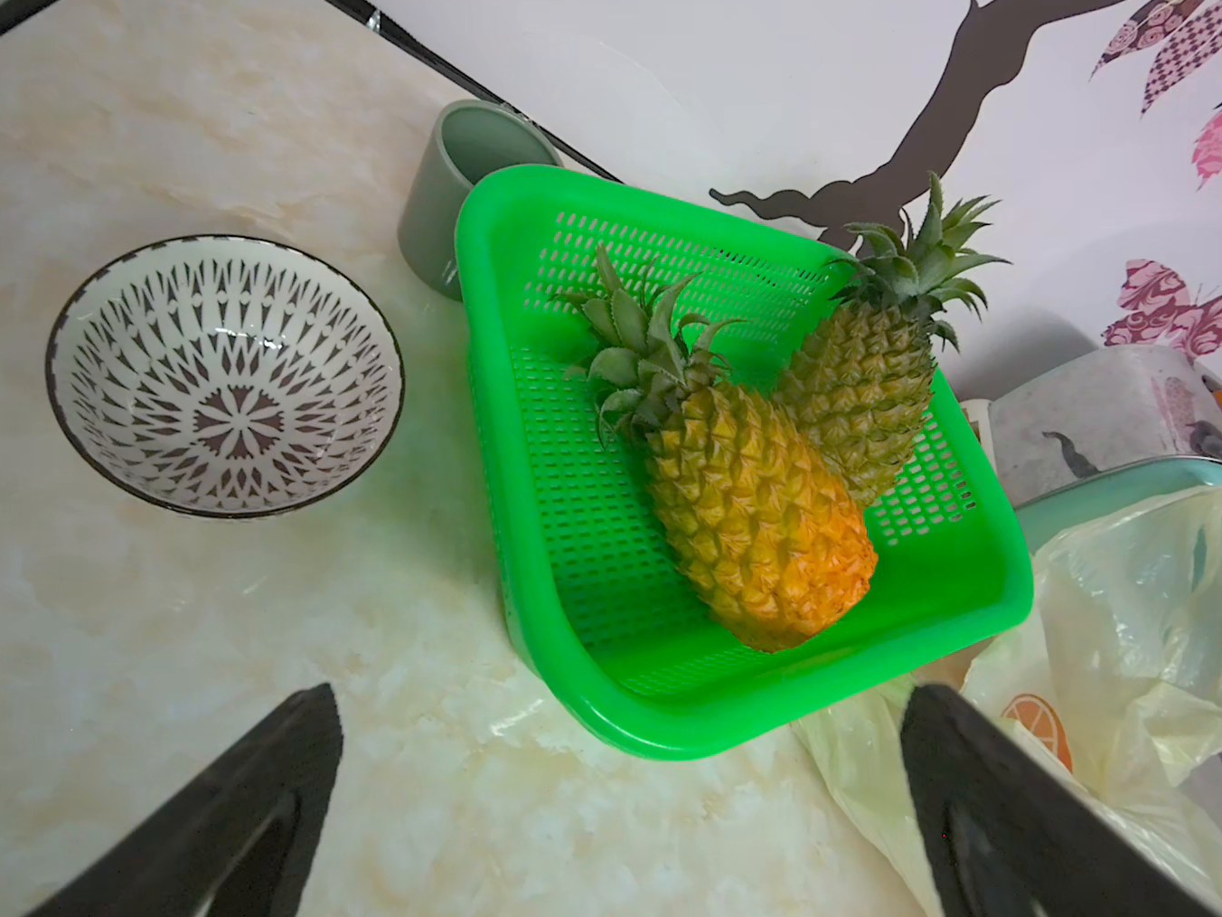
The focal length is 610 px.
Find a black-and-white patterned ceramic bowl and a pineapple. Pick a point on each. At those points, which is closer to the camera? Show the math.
Black-and-white patterned ceramic bowl: pixel (225, 363), depth ≈ 26.3 cm
Pineapple: pixel (756, 510), depth ≈ 29.7 cm
Comparison: 26.3 < 29.7
Answer: black-and-white patterned ceramic bowl
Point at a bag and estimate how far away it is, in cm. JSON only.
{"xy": [1123, 684], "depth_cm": 38.7}
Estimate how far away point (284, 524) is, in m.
0.262
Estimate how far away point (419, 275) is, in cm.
35.9
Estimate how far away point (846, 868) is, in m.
0.330
